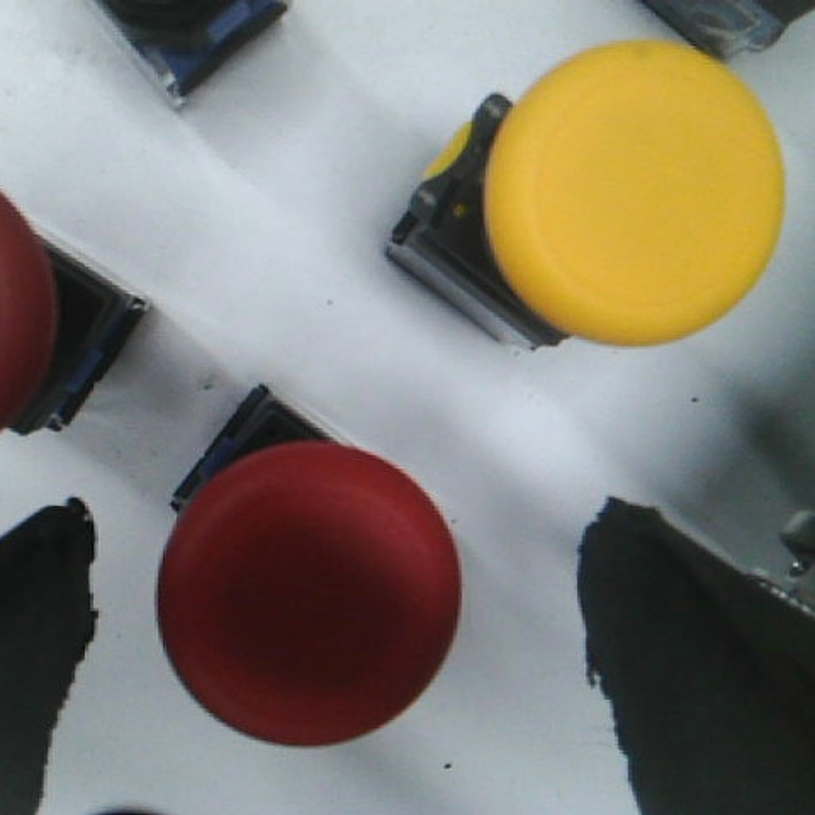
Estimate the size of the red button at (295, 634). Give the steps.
Real size ≈ 3.8 cm
Opposite edges: (261, 738), (357, 450)
Apparent size = √((357 - 261)² + (738 - 450)²) = 304 px
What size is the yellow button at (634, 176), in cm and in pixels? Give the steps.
Real size ≈ 3.7 cm
Opposite edges: (634, 43), (634, 343)
Apparent size = 343 - 43 = 300 px
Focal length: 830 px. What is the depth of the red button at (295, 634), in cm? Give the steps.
Distance = focal length · real size / apparent size = 830 · 3.8 / 304 = 10.4 cm
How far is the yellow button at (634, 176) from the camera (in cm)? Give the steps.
Distance = focal length · real size / apparent size = 830 · 3.7 / 300 = 10.2 cm
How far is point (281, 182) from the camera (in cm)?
17.4
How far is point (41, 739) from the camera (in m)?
0.104
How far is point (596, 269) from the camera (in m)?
0.104
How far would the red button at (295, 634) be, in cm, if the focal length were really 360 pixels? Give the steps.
Distance = focal length · real size / apparent size = 360 · 3.8 / 304 = 4.5 cm
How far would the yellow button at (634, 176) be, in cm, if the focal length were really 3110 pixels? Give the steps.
Distance = focal length · real size / apparent size = 3110 · 3.7 / 300 = 38.4 cm
